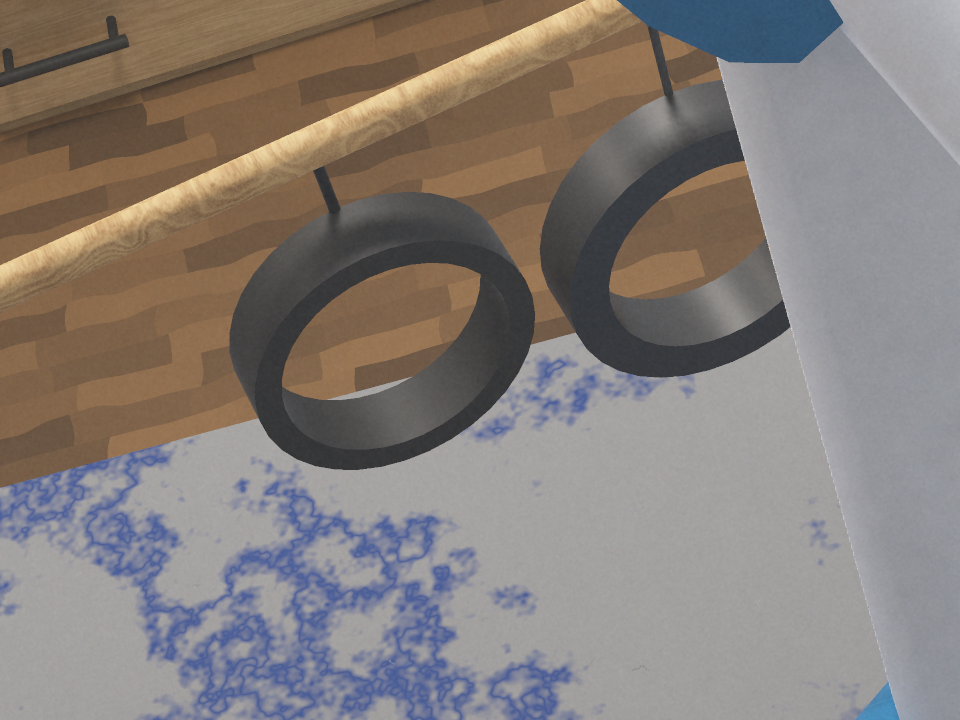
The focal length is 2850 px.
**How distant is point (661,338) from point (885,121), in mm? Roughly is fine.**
Around 321 millimetres, point to point.

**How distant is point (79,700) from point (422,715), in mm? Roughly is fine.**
Around 147 millimetres, point to point.

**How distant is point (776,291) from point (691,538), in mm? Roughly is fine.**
Around 229 millimetres, point to point.

